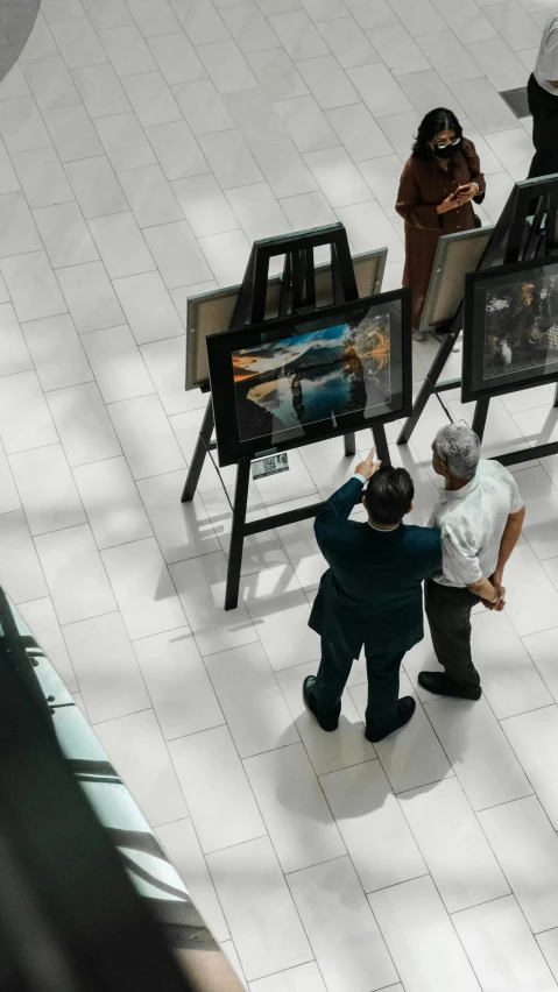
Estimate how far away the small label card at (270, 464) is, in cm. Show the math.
Edge pixels: (250, 471), (288, 460)
True size ≈ 17.7 cm
Apparent size = √((288 - 250)² + (471 - 460)²) = 40 px
Focal length ≈ 1130 px
Distance from the camera = focal length × true size / apparent size = 1130 × 17.7 / 40 = 500.0 cm
